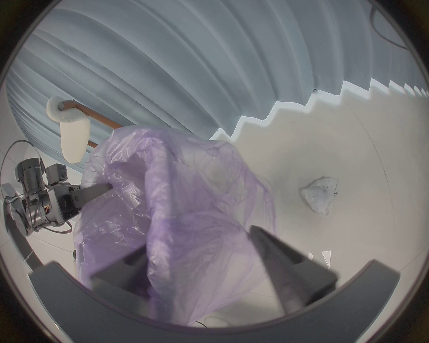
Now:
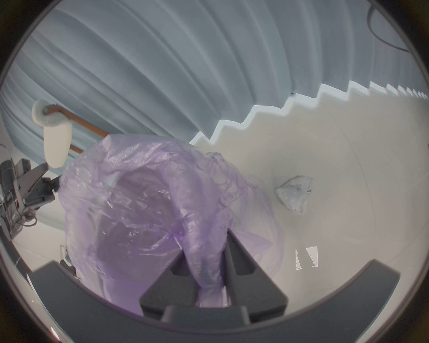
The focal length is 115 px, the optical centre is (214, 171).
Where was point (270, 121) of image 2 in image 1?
[293, 118]
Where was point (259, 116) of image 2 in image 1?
[281, 112]
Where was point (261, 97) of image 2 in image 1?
[284, 93]
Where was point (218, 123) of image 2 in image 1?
[239, 120]
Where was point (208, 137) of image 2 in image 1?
[229, 134]
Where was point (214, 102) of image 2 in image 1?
[235, 98]
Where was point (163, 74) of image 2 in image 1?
[184, 69]
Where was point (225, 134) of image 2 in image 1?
[246, 131]
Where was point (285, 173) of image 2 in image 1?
[310, 173]
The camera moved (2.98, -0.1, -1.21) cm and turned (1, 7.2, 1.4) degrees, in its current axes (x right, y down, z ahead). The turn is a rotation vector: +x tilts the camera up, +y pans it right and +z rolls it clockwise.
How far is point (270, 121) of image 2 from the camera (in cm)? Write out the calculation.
In image 1: (293, 118)
Lens distortion: too large to triangulate
Depth ≈ 46.8 cm
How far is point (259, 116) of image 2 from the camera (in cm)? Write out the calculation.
In image 1: (281, 112)
Lens distortion: too large to triangulate
Depth ≈ 51.3 cm
